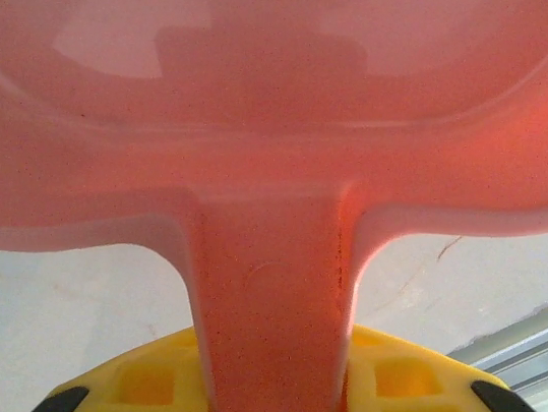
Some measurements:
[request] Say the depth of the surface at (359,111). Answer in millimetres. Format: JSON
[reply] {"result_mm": 79}
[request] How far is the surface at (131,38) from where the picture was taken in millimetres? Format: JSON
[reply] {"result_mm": 74}
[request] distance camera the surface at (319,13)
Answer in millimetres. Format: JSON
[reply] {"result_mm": 73}
